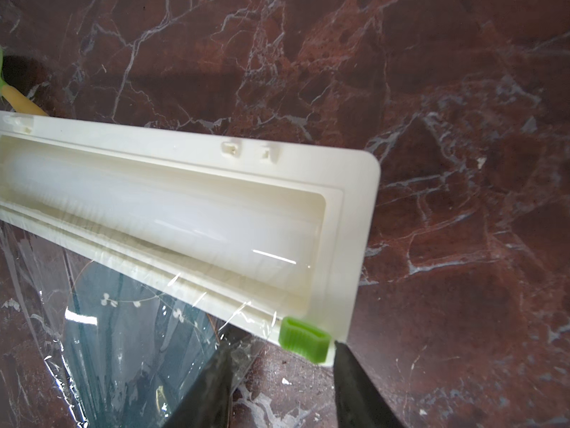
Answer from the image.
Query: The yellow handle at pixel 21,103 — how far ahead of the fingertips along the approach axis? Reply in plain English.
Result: 260 millimeters from the fingertips.
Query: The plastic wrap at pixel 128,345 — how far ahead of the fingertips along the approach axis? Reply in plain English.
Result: 113 millimeters from the fingertips.
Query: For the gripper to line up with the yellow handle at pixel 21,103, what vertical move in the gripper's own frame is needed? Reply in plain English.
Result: Move 71 millimeters up.
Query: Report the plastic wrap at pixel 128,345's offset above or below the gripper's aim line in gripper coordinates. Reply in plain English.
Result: Go 149 millimeters down.
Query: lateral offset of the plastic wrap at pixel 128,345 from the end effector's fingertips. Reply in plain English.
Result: Maybe 169 millimeters to the left.
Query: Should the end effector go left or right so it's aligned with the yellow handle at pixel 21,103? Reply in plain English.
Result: left
